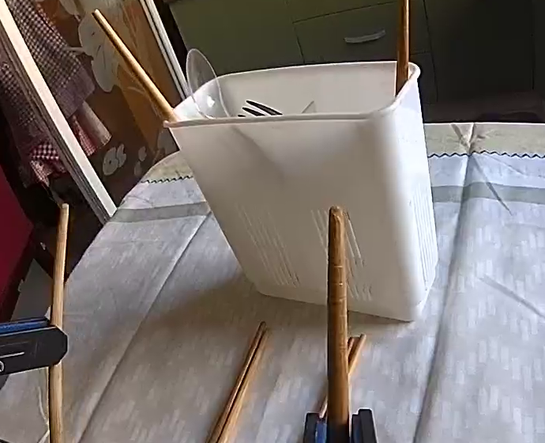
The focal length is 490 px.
### Distance from the spot at (100, 168) to the spot at (332, 35)? (Unit: centimeters)
100.0

### Tell me the distance between the camera and the spot at (155, 441). (Unit: centimeters)
30.1

### Quick one: the spot at (300, 394) nearer the lens than the spot at (310, 15)? Yes or no?
Yes

